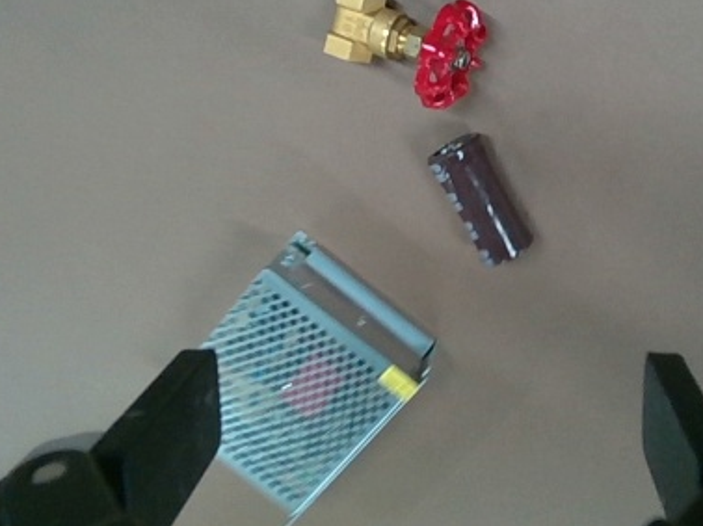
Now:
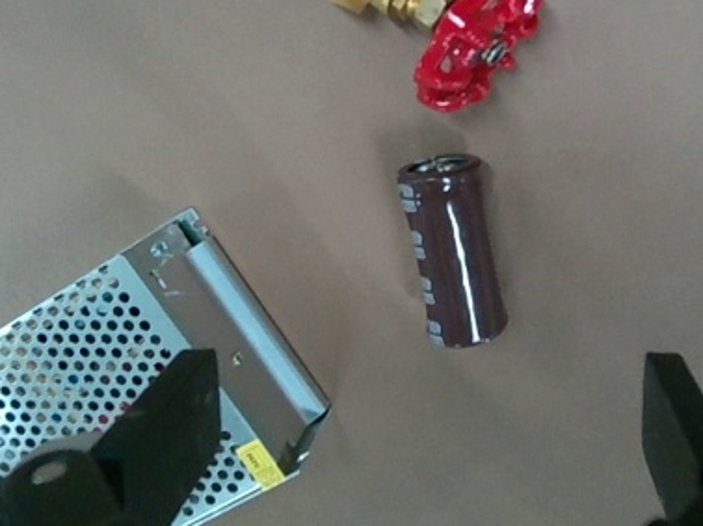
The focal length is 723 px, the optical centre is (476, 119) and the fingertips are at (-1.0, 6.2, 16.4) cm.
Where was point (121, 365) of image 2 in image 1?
[287, 343]
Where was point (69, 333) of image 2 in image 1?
[247, 333]
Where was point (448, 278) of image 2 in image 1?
[481, 216]
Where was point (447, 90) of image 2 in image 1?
[439, 93]
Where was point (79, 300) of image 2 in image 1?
[246, 308]
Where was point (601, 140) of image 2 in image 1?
[558, 95]
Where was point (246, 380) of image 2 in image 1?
[371, 333]
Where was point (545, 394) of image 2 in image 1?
[579, 284]
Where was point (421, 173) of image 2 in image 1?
[442, 154]
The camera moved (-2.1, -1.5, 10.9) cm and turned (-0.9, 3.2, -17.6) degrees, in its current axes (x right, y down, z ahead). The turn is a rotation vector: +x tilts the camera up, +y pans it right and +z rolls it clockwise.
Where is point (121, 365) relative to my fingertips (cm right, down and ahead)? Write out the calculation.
Match in image 1: (287, 343)
Lens distortion: small
With the camera's turn undone = (287, 343) rotated by (0.9, -3.2, 17.6) degrees = (186, 260)
Shift in y = 260 − 365 = -105 px
Pixels from centre = 260 − 119 = 141 px
Depth = (focal length × move down − pixels from centre × move ahead) ÷ shift = (723 × (-1.5) − 141 × 10.9) ÷ (-105) = (-1084.5 − 1536.9) ÷ (-105) = -2621.4 ÷ (-105) = 25.0 cm
Right of the camera ≈ -12.4 cm
Down from the camera ≈ 8.6 cm
Offset = (right, down, depth) − fingertips = (-12.4, 8.6, 25.0) − (-1.0, 6.2, 16.4) = (-11.4, 2.4, 8.6) cm
If I closed now, would that point be between the fingertips? no
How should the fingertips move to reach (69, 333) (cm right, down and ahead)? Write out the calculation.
Match in image 1: (247, 333)
Lens distortion: small
With the camera's turn undone = (247, 333) rotated by (0.9, -3.2, 17.6) degrees = (150, 239)
Shift in y = 239 − 333 = -94 px
Pixels from centre = 239 − 119 = 120 px
Depth = (focal length × move down − pixels from centre × move ahead) ÷ shift = (723 × (-1.5) − 120 × 10.9) ÷ (-94) = (-1084.5 − 1308) ÷ (-94) = -2392.5 ÷ (-94) = 25.5 cm
Right of the camera = (x − centre x) × depth ÷ focal length = (69 − 476) × 25.5 ÷ 723 = -14.4 cm
Down from the camera = (y − centre y) × depth ÷ focal length = (333 − 119) × 25.5 ÷ 723 = 7.5 cm
Offset = (right, down, depth) − fingertips = (-14.4, 7.5, 25.5) − (-1.0, 6.2, 16.4) = (-13.4, 1.3, 9.1) cm
If I closed now, would that point be between the fingertips? no
